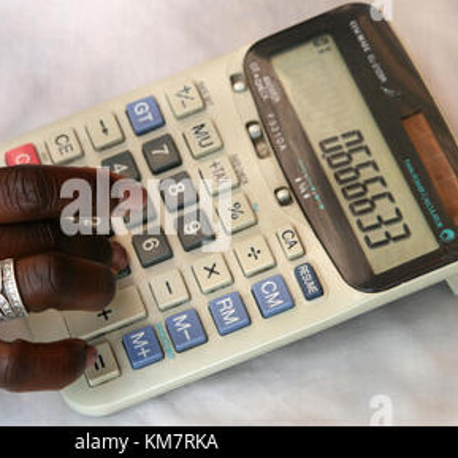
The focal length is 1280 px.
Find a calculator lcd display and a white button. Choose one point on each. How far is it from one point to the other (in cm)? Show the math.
Calculator lcd display: at (354, 156), depth ≈ 45.9 cm
White button: at (108, 316), depth ≈ 45.1 cm
Gap in the image plane ≈ 10.5 cm
Depth gap = 45.9 - 45.1 = 0.8 cm
Straight-line distance = sqrt(gap in the image plane^2 + depth gap^2) = sqrt(10.5^2 + 0.8^2) = 10.5 cm
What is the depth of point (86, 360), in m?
0.438
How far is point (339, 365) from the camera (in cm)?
46.8
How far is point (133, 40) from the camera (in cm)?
52.9
